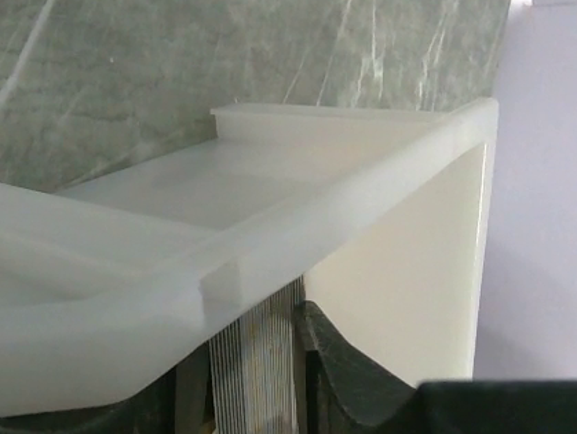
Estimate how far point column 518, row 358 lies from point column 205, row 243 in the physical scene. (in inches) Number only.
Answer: 17.8
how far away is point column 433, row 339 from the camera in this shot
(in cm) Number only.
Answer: 18.0
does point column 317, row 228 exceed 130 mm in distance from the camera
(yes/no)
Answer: no
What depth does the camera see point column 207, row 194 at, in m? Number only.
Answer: 0.121
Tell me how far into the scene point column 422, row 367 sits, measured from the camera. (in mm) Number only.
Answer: 184
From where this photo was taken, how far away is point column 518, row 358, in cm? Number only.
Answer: 46.2
